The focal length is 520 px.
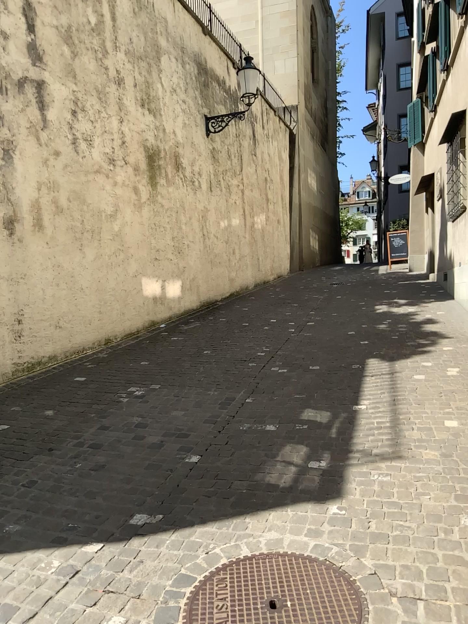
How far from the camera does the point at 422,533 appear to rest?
246 centimetres

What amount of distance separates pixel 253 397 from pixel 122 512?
2.07 m

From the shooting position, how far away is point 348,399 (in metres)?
4.44

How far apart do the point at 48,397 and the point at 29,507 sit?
215 cm

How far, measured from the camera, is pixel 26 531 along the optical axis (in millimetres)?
2719

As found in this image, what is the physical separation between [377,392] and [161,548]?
2.60 metres

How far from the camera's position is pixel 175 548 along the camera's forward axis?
98.7 inches

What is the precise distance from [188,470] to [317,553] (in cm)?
120

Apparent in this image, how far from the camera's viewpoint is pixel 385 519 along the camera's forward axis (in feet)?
8.54

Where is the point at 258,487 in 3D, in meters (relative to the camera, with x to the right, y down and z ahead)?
(0.14, 1.04, 3.06)

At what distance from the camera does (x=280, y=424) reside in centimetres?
405

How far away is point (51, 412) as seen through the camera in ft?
14.9

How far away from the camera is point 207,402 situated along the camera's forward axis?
15.5 ft

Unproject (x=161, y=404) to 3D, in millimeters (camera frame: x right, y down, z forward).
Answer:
(-669, 853, 4699)

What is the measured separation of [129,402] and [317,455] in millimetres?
2052

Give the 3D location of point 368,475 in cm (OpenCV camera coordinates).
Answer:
(78, 97, 307)

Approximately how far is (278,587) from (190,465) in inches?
53.0

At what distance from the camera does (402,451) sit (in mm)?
3346
